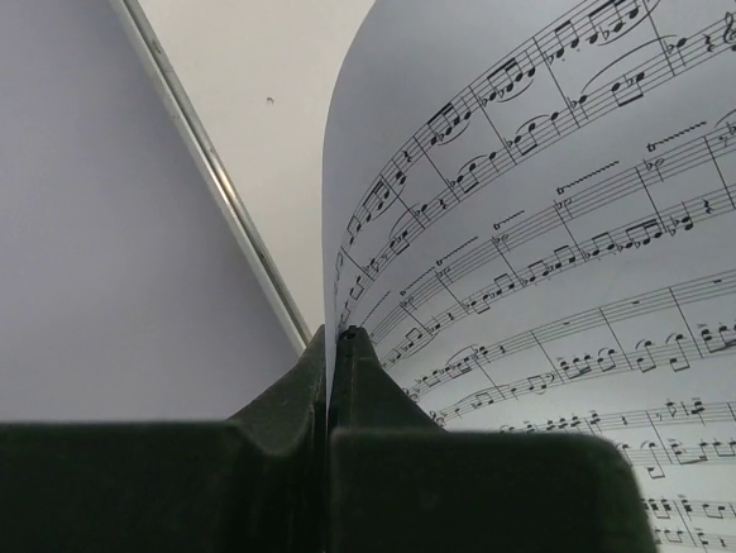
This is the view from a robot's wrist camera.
[request] Is pixel <190, 243> in front of pixel <415, 204>, as seen from the camera?
A) Yes
B) No
[reply] B
[request] Is pixel <262, 416> in front of pixel <187, 182>, as seen from the camera?
A) Yes
B) No
[reply] A
[request] Is pixel <252, 308> in front of pixel <101, 191>, as seen from the camera?
A) No
B) Yes
[reply] A
[request] distance camera pixel <70, 66>
A) 249 mm
B) 828 mm
C) 454 mm
D) 136 mm
[reply] A
[request] What is the Euclidean distance between pixel <190, 243> and pixel <187, 182>?
A) 36 mm
B) 60 mm
[reply] A
[request] Distance, pixel <101, 191> to pixel <252, 308>?
A) 50 mm
B) 105 mm
[reply] B
